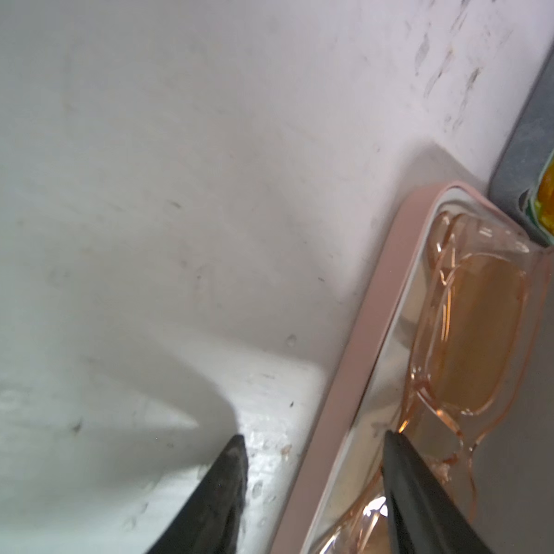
Prompt: sideways move needed to align with the grey case located at (553, 96)?
Response: Right 92 millimeters.

Prompt: How big a vertical shift, in the tool frame, aims the gripper at the grey case located at (553, 96)?
Response: Up 91 millimeters.

